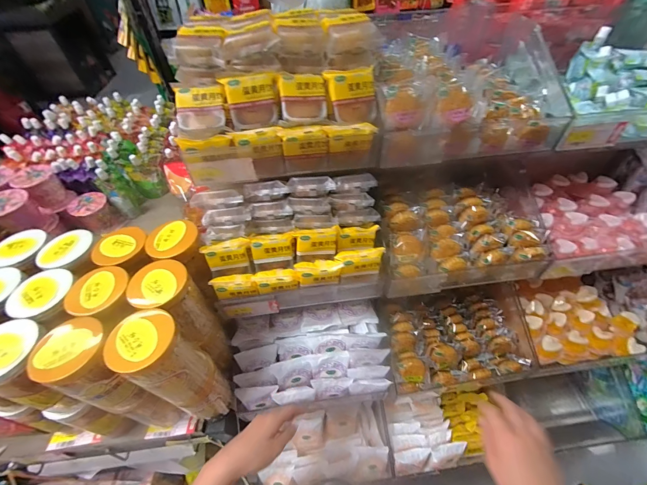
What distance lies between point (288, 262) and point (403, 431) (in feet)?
1.75

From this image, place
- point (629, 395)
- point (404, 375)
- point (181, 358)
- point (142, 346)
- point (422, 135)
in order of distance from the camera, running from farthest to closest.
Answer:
point (629, 395) → point (404, 375) → point (422, 135) → point (181, 358) → point (142, 346)

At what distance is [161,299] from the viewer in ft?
1.34

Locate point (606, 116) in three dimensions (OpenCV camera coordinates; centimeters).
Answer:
(50.4, -22.4, 52.5)

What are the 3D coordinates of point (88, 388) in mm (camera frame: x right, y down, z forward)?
(-301, 188, 377)

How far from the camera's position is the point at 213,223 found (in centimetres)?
49.4

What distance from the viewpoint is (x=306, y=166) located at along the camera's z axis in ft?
1.54

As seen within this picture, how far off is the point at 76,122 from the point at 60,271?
801 mm

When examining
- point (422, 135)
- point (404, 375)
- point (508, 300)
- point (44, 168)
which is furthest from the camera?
point (44, 168)

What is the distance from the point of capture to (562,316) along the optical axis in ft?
2.24

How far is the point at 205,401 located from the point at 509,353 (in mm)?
637

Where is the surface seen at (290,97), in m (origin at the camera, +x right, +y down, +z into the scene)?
(-0.047, -0.208, 0.423)

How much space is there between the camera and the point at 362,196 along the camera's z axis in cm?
50.2

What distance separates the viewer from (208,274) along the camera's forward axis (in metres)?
0.51

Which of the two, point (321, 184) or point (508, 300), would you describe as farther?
point (508, 300)

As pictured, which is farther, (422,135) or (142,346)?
(422,135)

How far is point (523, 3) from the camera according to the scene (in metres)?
0.60

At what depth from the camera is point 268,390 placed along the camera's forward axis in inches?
22.56

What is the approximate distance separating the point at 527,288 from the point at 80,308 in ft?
2.99

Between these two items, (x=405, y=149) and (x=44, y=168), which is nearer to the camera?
(x=405, y=149)

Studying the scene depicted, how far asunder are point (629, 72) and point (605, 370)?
2.447 ft

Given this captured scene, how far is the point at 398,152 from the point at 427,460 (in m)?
0.68

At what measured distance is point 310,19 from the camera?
0.44 meters
